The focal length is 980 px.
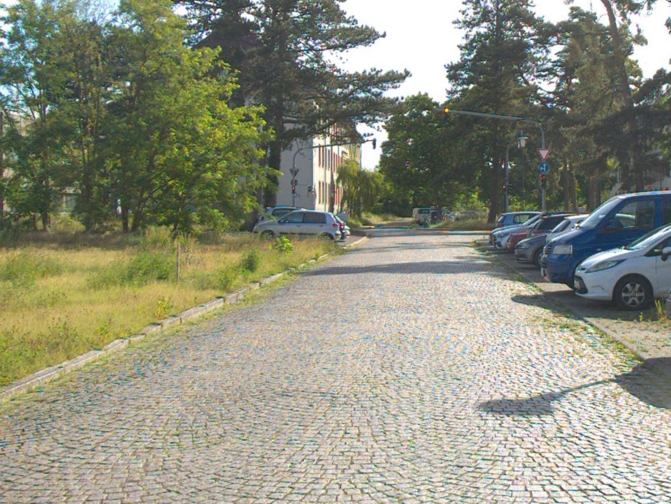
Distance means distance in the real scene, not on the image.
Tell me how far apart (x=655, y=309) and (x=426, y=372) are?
24.3 feet

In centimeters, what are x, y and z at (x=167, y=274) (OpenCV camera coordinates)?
(-318, 41, 1922)

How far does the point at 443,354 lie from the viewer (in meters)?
10.4

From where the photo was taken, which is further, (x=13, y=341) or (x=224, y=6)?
(x=224, y=6)

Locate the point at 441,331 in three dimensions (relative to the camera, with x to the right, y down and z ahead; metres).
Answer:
(1.34, 0.96, 12.33)

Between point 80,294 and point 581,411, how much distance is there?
10891 millimetres

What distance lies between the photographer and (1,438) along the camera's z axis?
7194mm

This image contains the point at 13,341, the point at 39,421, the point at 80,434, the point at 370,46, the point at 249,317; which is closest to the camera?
the point at 80,434

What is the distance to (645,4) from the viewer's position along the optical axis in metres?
41.1

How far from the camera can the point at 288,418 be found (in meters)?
7.48

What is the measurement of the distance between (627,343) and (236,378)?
519cm

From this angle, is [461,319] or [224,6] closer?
[461,319]

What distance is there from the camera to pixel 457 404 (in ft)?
25.4

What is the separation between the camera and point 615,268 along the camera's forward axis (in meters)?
16.0

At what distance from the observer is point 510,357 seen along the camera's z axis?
10204 mm

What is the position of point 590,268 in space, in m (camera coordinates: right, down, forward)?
(4.35, 0.27, 16.40)

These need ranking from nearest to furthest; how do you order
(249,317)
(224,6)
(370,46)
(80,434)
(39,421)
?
(80,434)
(39,421)
(249,317)
(224,6)
(370,46)

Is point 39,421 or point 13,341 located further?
point 13,341

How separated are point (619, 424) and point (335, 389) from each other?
2.50m

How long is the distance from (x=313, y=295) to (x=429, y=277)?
4399mm

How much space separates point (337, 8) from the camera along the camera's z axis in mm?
61541

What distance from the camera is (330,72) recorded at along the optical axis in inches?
2488

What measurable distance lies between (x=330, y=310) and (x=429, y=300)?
2.18 meters
